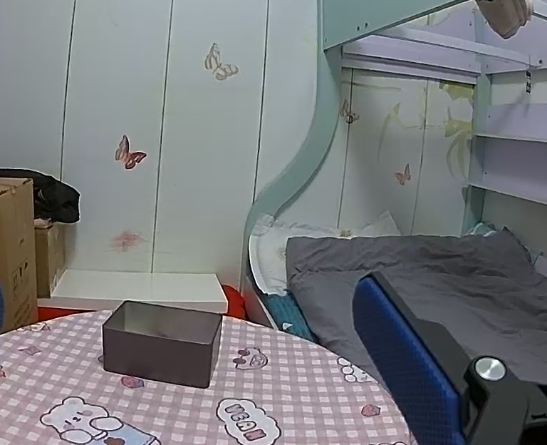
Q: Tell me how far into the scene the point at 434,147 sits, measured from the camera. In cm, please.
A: 199.1 cm.
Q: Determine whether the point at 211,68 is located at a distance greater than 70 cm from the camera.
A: yes
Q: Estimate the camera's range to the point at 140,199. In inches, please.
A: Maybe 66.9 in.
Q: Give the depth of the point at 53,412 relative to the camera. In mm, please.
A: Roughly 420 mm.
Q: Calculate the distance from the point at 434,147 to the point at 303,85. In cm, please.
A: approx 71.7 cm
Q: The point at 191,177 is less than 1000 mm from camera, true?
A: no
